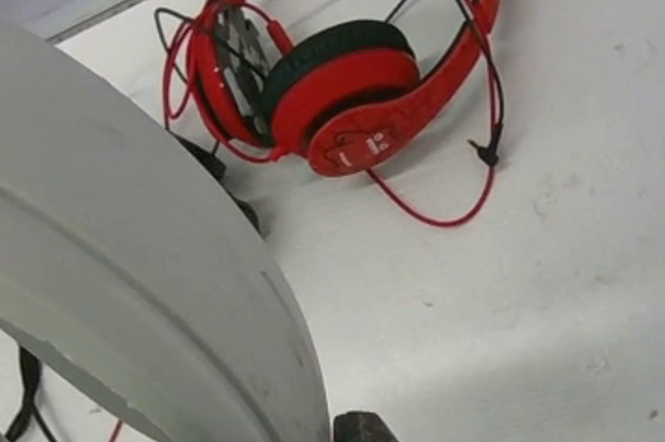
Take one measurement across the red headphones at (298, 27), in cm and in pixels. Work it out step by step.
Real span ≈ 17.0 cm
Opposite edges: (182, 29), (491, 25)
Span in pixels = sqrt((491 - 182)^2 + (29 - 25)^2) = 309 px
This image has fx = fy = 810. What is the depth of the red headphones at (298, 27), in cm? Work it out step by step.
Distance = focal length * real span / span in pixels = 810 * 17.0 / 309 = 44.6 cm
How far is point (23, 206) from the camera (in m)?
0.077
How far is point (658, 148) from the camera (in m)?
0.419
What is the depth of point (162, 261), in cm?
8.9
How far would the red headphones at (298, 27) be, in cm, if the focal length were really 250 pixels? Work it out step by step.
Distance = focal length * real span / span in pixels = 250 * 17.0 / 309 = 13.8 cm
